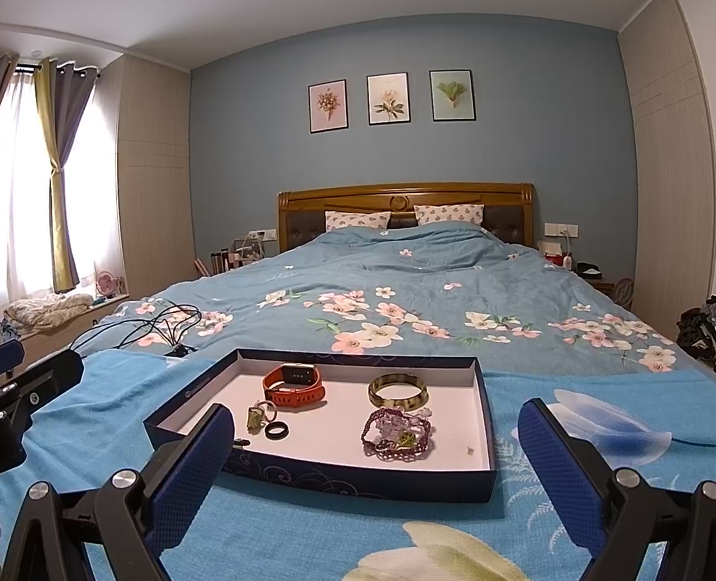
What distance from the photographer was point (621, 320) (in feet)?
2.442

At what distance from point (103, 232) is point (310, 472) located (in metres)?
2.785

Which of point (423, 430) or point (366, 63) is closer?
point (423, 430)

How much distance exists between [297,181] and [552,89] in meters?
2.006

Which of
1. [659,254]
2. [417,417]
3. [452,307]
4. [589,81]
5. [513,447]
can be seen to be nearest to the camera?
[513,447]

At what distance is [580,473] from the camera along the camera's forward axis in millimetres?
62

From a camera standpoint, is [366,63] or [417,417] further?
[366,63]

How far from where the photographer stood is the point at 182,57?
2.251m

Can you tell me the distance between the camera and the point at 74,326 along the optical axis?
5.586 feet

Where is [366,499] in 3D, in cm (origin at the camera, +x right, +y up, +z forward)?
(0.5, -14.8, 21.7)

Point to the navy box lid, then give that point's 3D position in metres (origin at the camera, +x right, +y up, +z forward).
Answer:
(315, 476), at (-0.031, -0.131, 0.223)

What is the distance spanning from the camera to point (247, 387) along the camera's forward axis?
0.390 m

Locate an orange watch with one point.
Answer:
(294, 383)

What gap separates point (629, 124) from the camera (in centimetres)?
175.8

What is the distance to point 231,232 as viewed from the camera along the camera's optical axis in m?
2.795

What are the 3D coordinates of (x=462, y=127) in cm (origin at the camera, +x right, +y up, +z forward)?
(69.7, 112.7, 214.3)

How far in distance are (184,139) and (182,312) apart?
233.8 centimetres

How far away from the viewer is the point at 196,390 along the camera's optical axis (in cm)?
34.3

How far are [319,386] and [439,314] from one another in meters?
0.624
